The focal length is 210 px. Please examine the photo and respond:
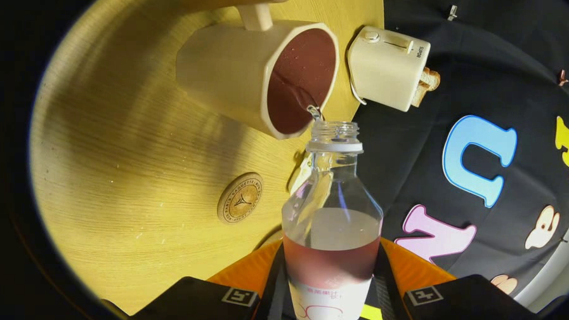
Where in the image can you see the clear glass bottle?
[332, 224]

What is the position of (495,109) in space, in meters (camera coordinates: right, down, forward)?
(0.750, -0.218, 0.442)

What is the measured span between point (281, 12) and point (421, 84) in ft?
1.109

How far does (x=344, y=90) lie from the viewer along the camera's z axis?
1.511 ft

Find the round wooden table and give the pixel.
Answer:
[132,160]

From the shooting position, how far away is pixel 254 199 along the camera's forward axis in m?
0.299

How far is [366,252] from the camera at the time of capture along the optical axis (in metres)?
0.095

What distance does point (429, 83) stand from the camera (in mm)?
345

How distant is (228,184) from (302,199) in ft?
0.530

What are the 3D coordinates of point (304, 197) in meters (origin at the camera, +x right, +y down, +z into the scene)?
(0.010, 0.022, 0.108)

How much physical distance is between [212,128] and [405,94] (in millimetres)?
393

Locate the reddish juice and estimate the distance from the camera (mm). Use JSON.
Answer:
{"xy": [332, 265], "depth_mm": 94}

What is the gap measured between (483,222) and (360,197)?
737mm

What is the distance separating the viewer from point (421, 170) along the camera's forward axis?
551 millimetres

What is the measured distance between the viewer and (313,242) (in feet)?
0.319

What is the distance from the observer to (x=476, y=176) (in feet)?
1.520

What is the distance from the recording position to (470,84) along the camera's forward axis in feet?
1.622

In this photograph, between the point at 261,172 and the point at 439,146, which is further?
the point at 439,146

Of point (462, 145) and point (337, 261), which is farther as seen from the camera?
point (462, 145)
